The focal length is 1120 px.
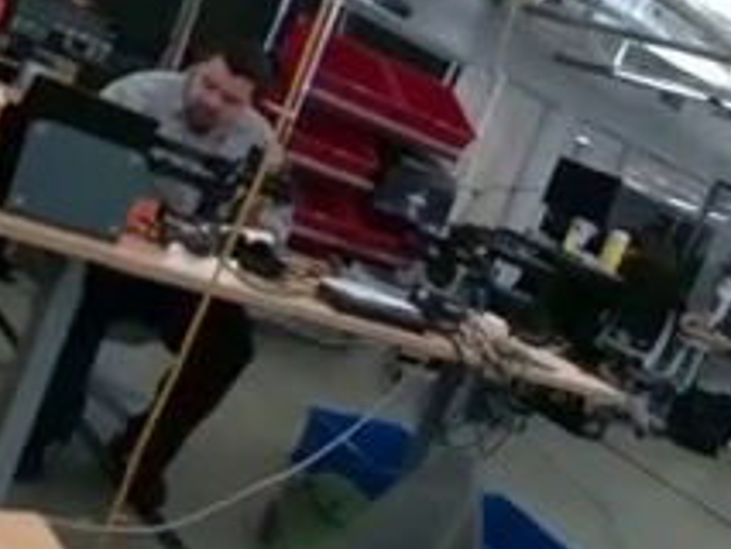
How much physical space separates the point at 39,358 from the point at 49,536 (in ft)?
5.998

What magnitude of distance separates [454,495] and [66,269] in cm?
246.8

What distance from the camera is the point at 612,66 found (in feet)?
18.154

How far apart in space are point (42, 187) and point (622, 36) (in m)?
3.914

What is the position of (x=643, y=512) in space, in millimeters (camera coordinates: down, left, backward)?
(1056, -1233, -4775)

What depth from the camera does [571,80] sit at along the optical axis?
18.124 feet

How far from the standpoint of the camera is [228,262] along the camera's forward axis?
7.436 feet

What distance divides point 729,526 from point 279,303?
3.478 m

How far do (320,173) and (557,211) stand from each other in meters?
1.291

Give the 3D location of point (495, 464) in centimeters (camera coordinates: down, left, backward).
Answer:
(78.6, -54.7, -454.0)

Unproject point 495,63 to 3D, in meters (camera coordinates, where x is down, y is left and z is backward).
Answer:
(-1.032, -0.653, -5.440)

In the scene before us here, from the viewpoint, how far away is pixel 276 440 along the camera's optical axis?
3756 mm

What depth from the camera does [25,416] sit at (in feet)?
8.541

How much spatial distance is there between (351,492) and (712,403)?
301.9cm

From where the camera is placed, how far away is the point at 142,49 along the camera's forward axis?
15.541 feet

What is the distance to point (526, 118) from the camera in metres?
5.508

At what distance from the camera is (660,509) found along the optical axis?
4.934m

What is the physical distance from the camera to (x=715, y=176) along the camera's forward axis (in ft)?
18.167
